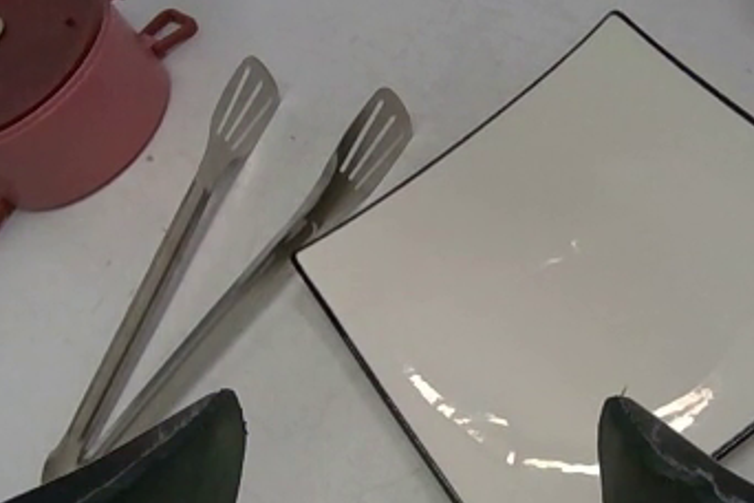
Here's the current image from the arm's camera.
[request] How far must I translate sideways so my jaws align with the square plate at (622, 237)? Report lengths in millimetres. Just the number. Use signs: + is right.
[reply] 82
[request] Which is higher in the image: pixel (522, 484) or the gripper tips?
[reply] the gripper tips
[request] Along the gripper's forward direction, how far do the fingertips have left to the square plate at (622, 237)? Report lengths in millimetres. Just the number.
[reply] 199
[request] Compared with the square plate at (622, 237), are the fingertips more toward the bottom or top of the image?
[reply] bottom
